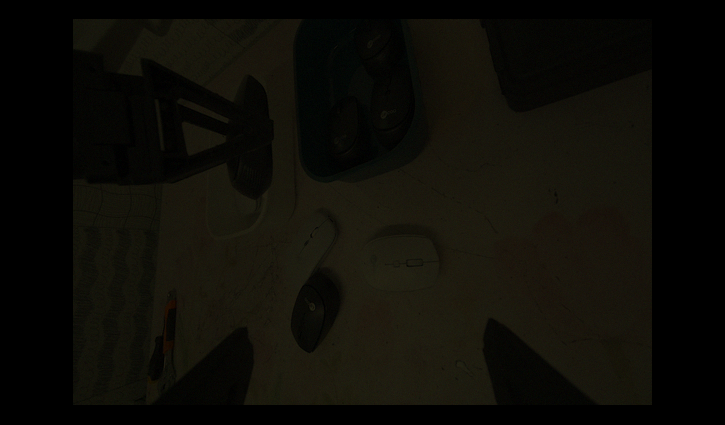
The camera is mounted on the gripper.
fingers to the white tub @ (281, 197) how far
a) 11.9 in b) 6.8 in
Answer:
a
